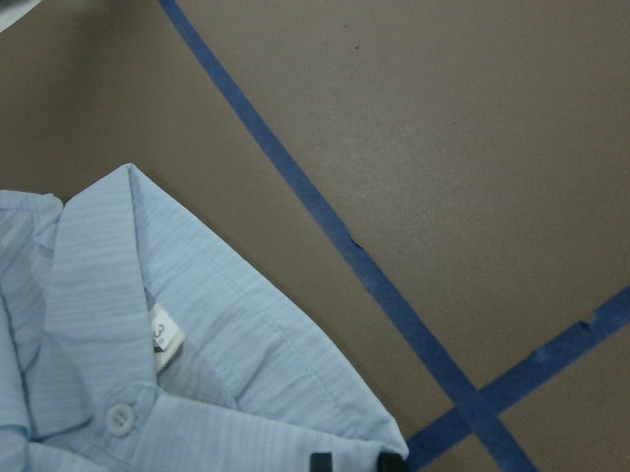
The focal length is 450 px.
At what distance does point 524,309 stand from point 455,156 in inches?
3.01

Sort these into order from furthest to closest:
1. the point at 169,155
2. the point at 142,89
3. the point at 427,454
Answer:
the point at 142,89
the point at 169,155
the point at 427,454

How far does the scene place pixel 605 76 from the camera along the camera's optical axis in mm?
213

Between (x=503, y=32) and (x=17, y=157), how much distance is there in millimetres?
291

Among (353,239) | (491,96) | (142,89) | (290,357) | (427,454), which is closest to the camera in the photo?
(427,454)

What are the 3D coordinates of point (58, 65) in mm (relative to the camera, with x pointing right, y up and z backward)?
(-178, 117, -314)

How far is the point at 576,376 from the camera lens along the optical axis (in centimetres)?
15.5

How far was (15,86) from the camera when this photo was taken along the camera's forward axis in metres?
0.314

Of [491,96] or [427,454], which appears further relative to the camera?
[491,96]

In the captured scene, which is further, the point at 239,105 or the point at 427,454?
the point at 239,105

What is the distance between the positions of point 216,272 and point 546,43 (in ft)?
0.656

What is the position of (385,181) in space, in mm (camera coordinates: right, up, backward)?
(32, 25, -212)

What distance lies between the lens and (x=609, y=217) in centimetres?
17.9

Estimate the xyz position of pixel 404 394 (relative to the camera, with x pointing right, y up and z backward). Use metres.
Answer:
(0.032, -0.058, -0.164)

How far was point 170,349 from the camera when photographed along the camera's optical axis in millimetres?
192

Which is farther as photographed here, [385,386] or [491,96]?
[491,96]

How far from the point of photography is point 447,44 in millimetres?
245

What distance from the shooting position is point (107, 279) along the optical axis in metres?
0.208

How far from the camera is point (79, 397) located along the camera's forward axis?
18.7 cm

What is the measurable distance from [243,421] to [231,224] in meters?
0.090

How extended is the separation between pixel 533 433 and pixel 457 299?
0.169 feet

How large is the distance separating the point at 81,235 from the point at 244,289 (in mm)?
92

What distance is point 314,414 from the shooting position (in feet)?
0.550
